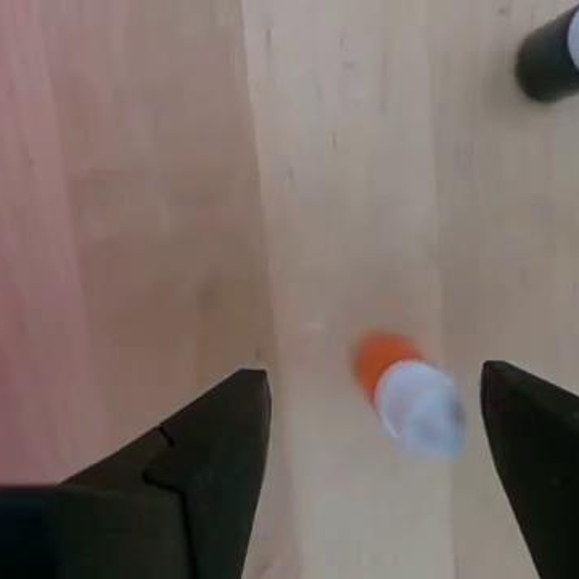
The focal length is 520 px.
**Which direction and how far sideways to align the fingertips with the small bottle located at x=412, y=393? Tell me briefly.**
Best guess: 0.9 cm to the right.

**Estimate depth: the small bottle located at x=412, y=393. Tell me briefly.**
11.3 cm from the camera.

